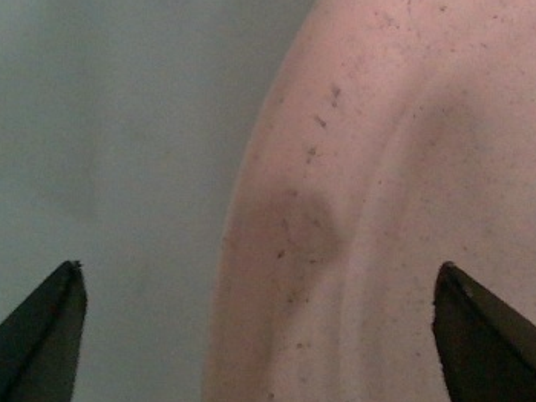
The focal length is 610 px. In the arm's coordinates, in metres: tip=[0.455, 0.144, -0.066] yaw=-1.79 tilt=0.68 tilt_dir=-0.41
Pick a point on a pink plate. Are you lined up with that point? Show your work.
Pink plate: at (472, 109)
Where the gripper would land if it went straight down: (242, 265)
Gap right in the image: about 0.050 m
Gap up in the image: about 0.032 m
Image right, in the arm's axes = (cos(yaw), sin(yaw)) = (cos(-1.79), sin(-1.79)) = (-0.217, -0.976)
Image up, in the arm's axes = (-sin(yaw), cos(yaw)) = (0.976, -0.217)
Move = gap right * image right + gap up * image up = 0.050 * (-0.217, -0.976) + 0.032 * (0.976, -0.217) = (0.020, -0.056) m
New position = tip + move = (0.455, 0.144) + (0.020, -0.056) = (0.475, 0.088) m
Length of the move = sqrt(0.020^2 + (-0.056)^2) = 0.059 m
Lined up (within 0.02 m)? 0.059 >= 0.02, so no
